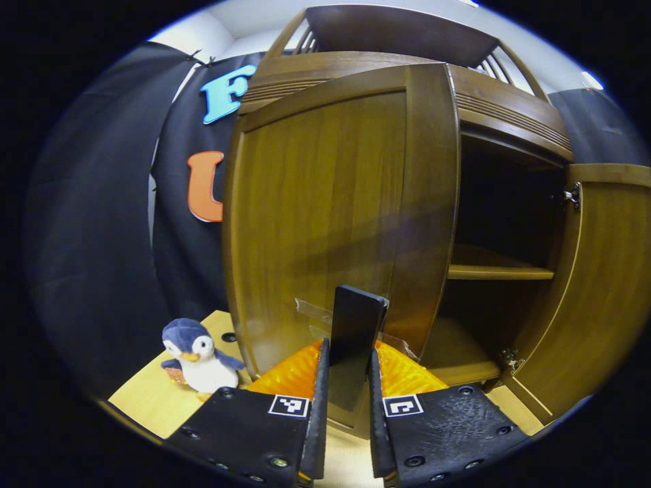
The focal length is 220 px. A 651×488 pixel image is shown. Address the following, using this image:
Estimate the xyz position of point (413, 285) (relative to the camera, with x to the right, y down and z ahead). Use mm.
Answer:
(54, 29, 123)

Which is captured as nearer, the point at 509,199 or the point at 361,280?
the point at 361,280

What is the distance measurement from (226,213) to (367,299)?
0.221 meters

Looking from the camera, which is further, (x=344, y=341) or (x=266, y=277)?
(x=266, y=277)

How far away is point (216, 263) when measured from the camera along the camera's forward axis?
685mm

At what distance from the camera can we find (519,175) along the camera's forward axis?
0.282 metres

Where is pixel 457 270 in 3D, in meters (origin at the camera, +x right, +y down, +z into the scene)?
(0.161, 0.038, 0.229)

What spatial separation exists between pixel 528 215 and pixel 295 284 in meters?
0.429

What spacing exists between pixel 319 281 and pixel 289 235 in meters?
0.054

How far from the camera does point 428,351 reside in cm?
39.4

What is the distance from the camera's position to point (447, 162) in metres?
0.099

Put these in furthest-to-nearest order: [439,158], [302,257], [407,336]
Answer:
[302,257] > [407,336] > [439,158]

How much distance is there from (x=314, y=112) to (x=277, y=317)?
23.9 centimetres

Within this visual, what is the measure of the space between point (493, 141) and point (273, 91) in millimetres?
299

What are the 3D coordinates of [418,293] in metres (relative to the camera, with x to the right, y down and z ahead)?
(0.057, 0.035, 0.122)

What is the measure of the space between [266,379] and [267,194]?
18.2cm

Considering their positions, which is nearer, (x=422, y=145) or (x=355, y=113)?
(x=422, y=145)

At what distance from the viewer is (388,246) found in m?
0.133

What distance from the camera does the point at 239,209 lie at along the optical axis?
24.6 centimetres

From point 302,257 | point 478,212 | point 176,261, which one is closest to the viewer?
point 302,257

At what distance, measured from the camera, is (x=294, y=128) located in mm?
174

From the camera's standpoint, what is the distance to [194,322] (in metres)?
0.311

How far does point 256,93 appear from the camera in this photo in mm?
218
